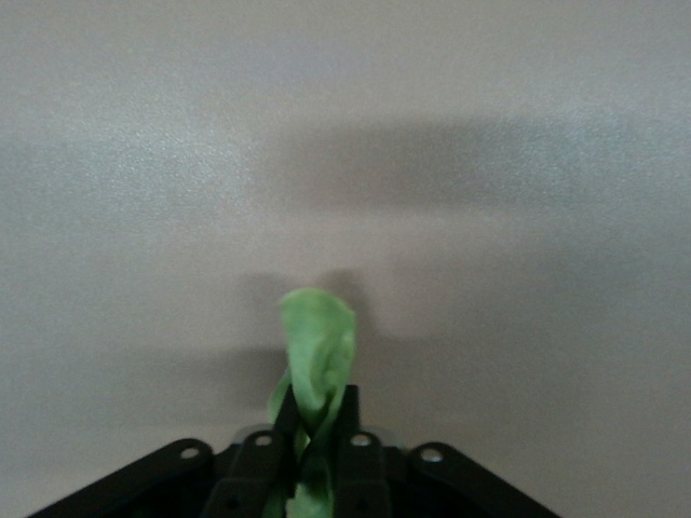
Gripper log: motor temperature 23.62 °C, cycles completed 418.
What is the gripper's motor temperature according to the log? 23.62 °C
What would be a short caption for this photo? Soft green material in black jaws
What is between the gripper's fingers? A piece of soft, green, cloth-like material is between the fingers.
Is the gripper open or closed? The gripper is closed on something.
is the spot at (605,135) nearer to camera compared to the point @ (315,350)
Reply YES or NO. NO.
